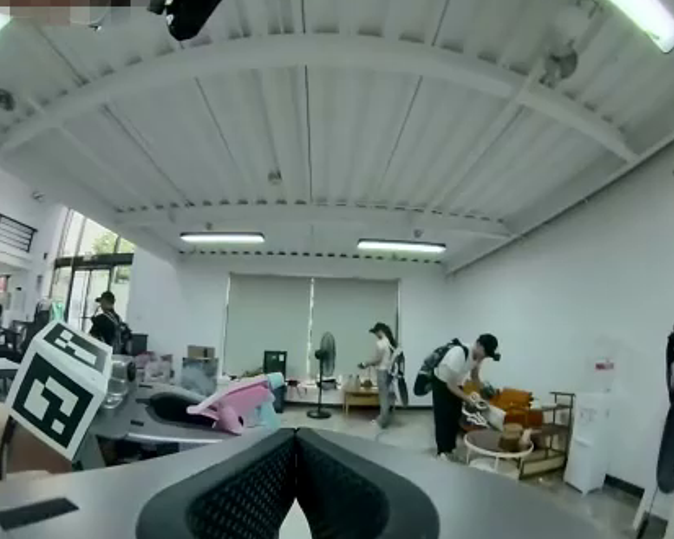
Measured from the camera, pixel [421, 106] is 1.8 meters away.
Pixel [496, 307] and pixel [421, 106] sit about 3.3 meters from each other.
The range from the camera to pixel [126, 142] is 1.8 meters.
